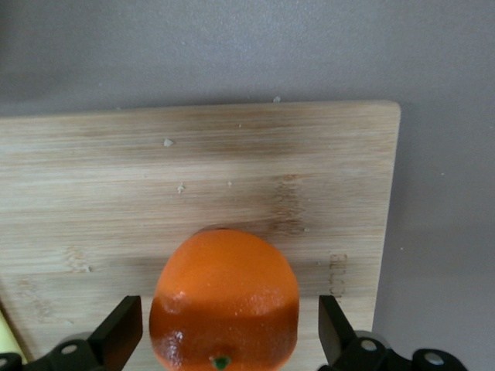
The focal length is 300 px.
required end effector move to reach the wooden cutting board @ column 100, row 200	left: 7.0 centimeters, up: 5.6 centimeters, forward: 0.1 centimeters
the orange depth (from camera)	12.1 centimeters
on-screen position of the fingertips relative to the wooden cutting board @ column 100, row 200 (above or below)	below
